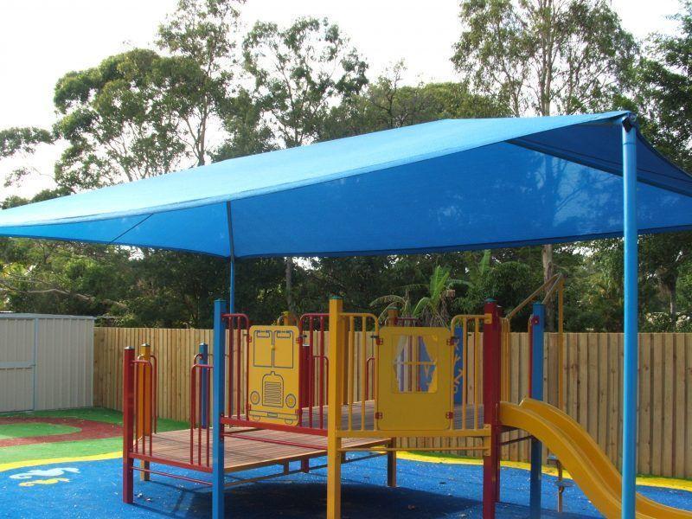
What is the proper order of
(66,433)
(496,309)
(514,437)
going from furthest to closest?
(66,433), (514,437), (496,309)

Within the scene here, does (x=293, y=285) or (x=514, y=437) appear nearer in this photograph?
(x=514, y=437)

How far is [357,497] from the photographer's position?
25.6 ft

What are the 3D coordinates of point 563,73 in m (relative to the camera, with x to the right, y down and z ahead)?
(6.63, -5.68, 23.53)

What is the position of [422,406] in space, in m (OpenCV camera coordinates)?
(0.57, 1.10, 5.78)

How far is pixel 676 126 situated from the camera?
16.7m

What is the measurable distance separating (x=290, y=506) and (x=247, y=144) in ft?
59.4

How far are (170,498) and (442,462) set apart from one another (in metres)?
3.62

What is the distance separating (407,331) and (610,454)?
14.4 feet

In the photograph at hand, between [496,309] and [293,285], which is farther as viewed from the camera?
[293,285]

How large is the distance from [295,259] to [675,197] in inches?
736

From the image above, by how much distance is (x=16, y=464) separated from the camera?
920 centimetres

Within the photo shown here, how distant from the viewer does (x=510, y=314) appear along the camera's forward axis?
680 cm

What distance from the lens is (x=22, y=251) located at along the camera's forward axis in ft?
91.5

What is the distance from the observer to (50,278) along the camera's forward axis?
27.0 m

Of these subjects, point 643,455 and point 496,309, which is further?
point 643,455

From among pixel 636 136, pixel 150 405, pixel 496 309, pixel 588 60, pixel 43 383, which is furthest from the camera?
pixel 588 60

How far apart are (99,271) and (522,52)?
50.6 feet

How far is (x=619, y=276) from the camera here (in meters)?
18.2

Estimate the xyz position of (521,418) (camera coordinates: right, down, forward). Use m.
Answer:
(1.38, 1.25, 6.07)

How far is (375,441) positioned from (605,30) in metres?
19.5

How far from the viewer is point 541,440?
5.99m

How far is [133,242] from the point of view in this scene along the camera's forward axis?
9.42m
